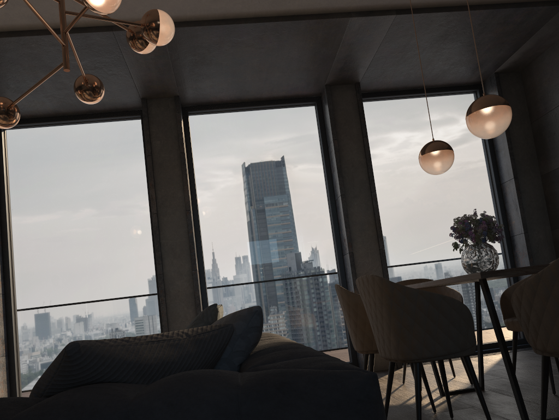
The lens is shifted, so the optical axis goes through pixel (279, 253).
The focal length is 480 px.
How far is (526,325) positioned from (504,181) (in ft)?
12.3

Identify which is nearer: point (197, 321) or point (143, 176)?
point (197, 321)

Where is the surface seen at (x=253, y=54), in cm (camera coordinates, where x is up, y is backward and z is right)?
(179, -433, -24)

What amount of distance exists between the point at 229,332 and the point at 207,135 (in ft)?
13.7

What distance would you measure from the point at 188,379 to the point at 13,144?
5007 millimetres

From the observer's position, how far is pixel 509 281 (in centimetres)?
534

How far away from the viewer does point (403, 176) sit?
5376mm

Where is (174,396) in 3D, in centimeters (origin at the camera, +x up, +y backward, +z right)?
(-27, -90, -20)

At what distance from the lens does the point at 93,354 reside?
103cm

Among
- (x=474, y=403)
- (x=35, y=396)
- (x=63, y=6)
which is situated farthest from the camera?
(x=474, y=403)

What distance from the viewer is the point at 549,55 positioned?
490 cm

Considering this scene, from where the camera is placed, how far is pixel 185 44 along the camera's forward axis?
4.04 metres

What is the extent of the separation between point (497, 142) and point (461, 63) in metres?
1.00

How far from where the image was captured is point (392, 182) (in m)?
5.36

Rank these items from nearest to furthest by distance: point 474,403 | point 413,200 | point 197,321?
point 197,321
point 474,403
point 413,200

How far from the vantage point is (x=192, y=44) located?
4.05 metres

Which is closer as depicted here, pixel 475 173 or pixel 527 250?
pixel 527 250

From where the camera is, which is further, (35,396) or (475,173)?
(475,173)

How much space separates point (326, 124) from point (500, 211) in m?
2.17

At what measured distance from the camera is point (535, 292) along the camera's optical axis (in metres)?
1.96

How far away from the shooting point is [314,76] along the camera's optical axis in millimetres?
4902

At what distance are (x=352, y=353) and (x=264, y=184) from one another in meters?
2.02

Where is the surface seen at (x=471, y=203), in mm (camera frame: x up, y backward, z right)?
(567, -5412, 2160)
